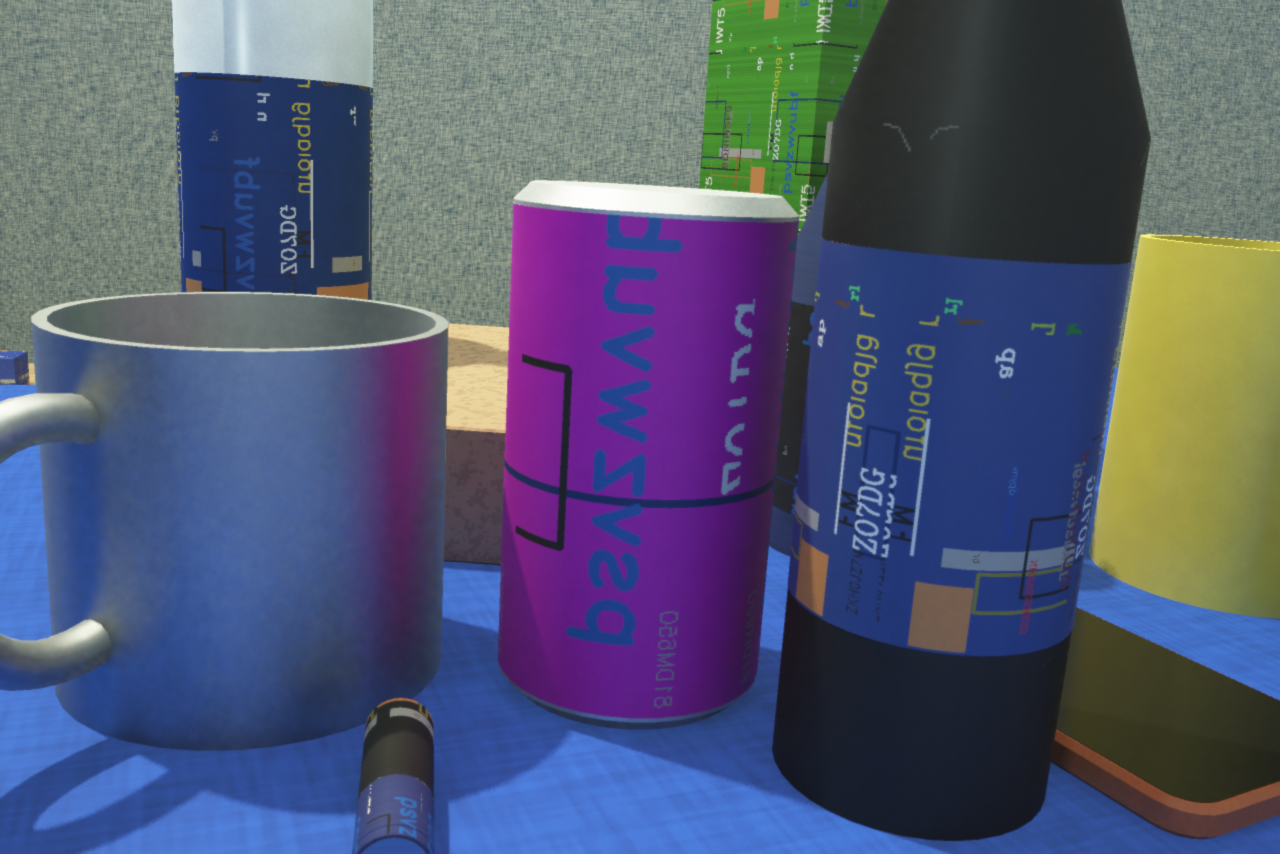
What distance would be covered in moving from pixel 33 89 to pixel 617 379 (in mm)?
3520

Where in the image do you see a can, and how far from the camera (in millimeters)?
(641, 446), 241 millimeters

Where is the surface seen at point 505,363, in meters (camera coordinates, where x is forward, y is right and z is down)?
(0.458, -0.055, -0.026)

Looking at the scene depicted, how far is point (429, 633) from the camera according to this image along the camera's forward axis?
0.898ft

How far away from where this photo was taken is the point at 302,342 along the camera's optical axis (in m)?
0.309

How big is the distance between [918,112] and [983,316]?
3.8 cm

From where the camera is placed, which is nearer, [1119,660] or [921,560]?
[921,560]

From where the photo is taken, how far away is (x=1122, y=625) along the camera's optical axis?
0.342 m

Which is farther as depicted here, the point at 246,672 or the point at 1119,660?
the point at 1119,660

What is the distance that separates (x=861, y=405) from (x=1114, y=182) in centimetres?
5.9

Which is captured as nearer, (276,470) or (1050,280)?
(1050,280)

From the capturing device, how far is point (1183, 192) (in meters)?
3.250

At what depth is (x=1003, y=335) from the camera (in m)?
0.201

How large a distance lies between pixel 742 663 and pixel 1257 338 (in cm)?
19.6

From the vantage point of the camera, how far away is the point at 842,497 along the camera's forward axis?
22.1 centimetres

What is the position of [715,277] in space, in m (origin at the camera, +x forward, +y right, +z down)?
(0.235, 0.016, -0.031)

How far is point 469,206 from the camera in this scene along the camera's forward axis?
3.251 m

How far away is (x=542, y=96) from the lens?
318.1 cm
